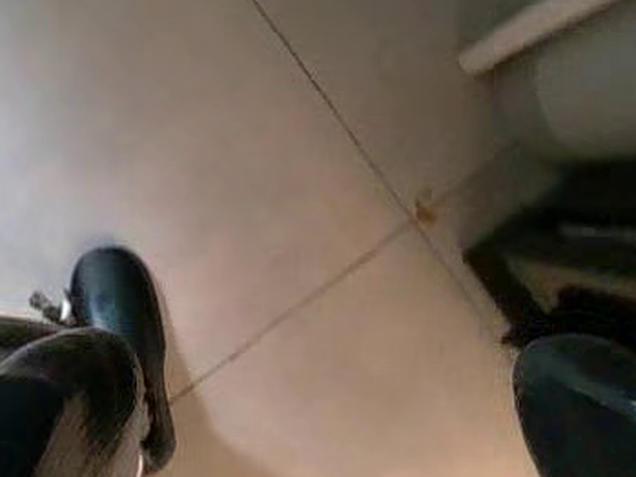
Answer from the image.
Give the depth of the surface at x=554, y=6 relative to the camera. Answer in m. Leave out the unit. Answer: 0.496
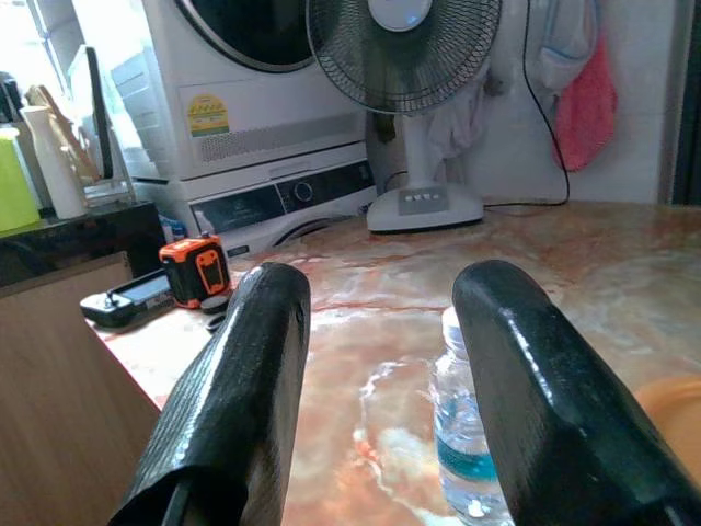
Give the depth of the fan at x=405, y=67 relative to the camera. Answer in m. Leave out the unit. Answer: 0.798
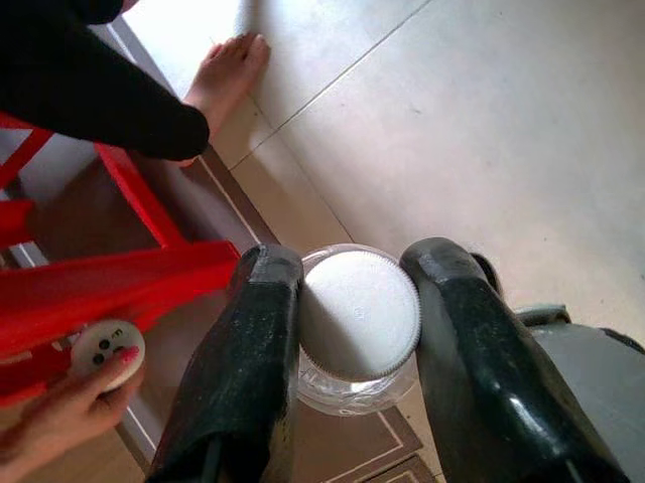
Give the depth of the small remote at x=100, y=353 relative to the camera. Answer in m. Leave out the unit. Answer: 0.406
